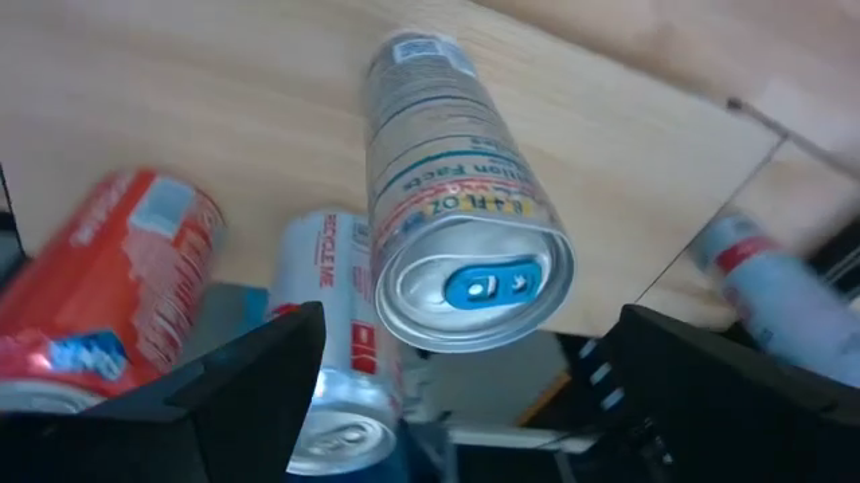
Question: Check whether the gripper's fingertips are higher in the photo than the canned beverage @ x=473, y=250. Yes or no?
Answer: No.

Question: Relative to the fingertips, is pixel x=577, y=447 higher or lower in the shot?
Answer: Lower.

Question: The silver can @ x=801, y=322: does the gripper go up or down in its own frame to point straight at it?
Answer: Down.

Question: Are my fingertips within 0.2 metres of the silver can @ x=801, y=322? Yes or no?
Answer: No.

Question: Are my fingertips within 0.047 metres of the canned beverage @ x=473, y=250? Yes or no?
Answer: Yes.

